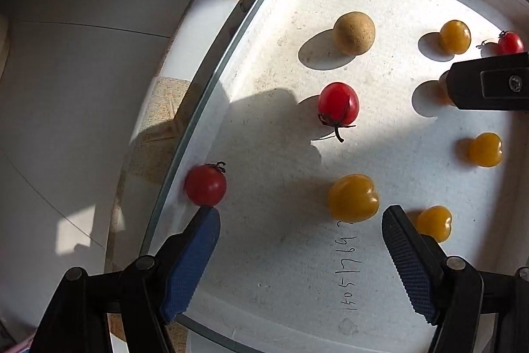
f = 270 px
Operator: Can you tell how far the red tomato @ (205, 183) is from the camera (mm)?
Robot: 129
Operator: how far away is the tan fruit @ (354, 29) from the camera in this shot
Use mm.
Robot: 135
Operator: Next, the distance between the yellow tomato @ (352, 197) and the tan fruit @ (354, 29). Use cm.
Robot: 8.7
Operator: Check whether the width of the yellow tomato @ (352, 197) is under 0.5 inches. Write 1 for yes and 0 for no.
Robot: 0
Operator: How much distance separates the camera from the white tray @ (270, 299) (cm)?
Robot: 13.3
